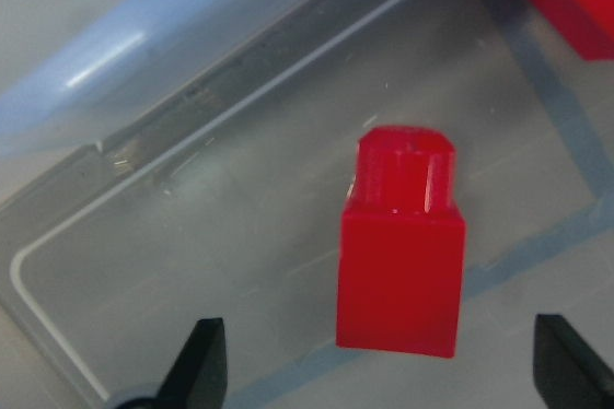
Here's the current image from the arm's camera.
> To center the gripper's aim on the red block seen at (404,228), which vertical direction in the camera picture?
up
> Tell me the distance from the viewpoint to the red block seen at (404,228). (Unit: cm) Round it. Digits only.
13
